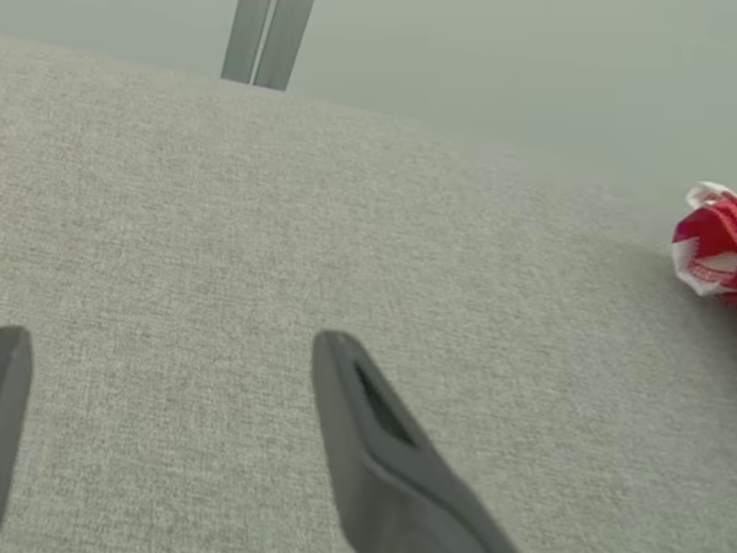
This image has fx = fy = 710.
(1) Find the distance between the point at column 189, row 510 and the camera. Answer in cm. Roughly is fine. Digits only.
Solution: 18
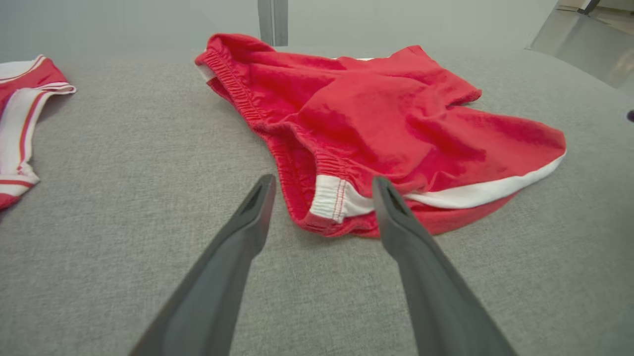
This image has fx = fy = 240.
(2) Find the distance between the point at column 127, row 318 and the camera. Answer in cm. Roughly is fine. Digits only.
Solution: 13
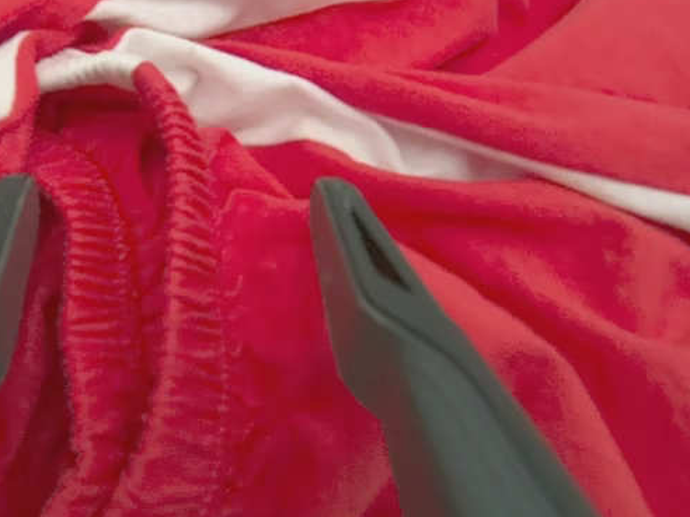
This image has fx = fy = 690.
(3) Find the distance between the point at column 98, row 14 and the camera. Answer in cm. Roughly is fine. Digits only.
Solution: 13
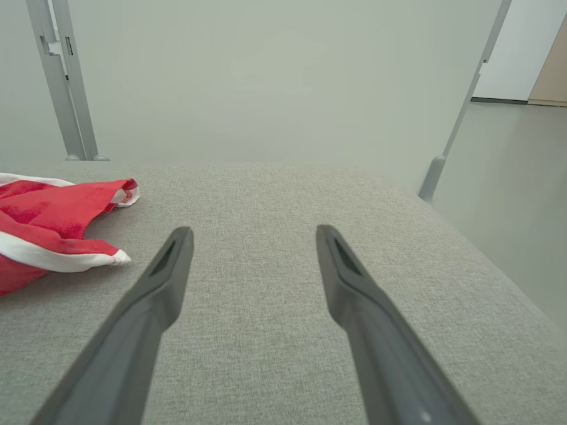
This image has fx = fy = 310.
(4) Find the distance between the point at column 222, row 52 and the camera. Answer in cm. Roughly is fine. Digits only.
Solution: 67
